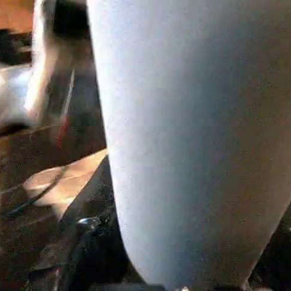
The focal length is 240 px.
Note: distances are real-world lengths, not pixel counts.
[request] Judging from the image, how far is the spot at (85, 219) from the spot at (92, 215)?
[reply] ~0.1 inches
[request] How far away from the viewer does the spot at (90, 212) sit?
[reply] ~2.8 inches
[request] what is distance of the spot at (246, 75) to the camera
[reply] ~1.5 inches
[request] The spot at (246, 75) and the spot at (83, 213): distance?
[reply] ~2.3 inches
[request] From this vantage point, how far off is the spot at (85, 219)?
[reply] ~2.7 inches
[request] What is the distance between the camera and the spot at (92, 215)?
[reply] ~2.8 inches
